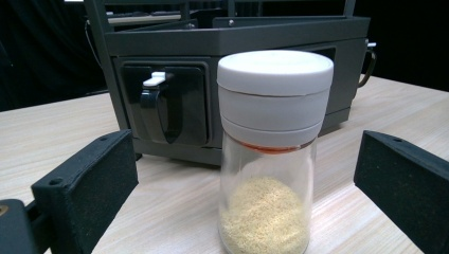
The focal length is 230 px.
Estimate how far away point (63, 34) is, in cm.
182.0
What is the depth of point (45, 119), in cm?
27.2
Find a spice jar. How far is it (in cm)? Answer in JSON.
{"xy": [274, 82], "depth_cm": 6.5}
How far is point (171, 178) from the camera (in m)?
0.16
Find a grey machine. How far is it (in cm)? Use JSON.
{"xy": [175, 46], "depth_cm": 13.3}
